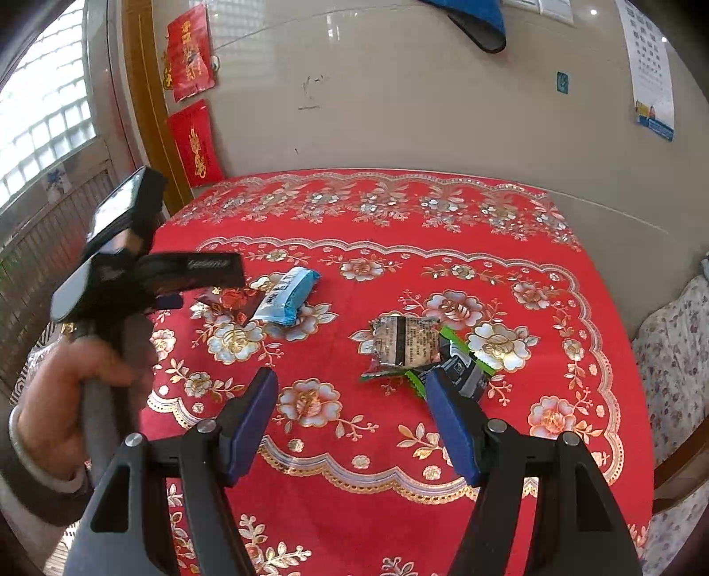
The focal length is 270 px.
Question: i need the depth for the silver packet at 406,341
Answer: 21.1 centimetres.

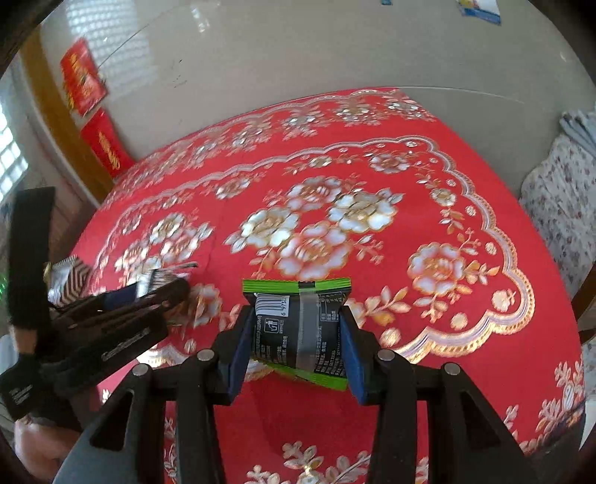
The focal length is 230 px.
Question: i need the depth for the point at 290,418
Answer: 11.6 centimetres.

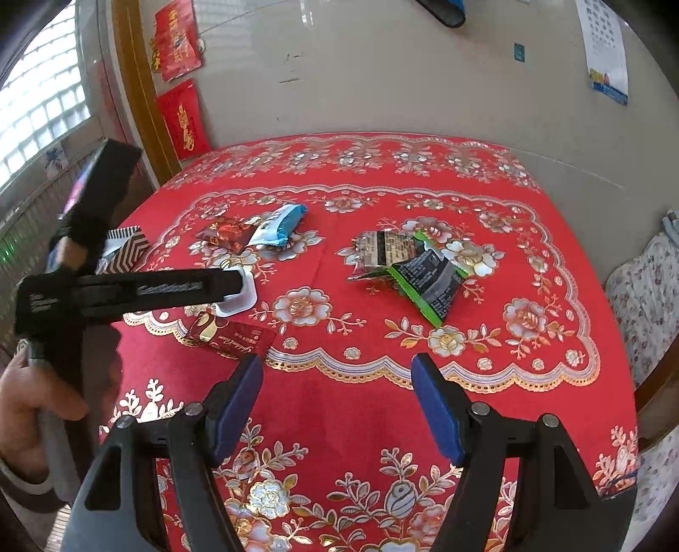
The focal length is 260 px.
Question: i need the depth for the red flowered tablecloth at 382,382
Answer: 17.3 centimetres.

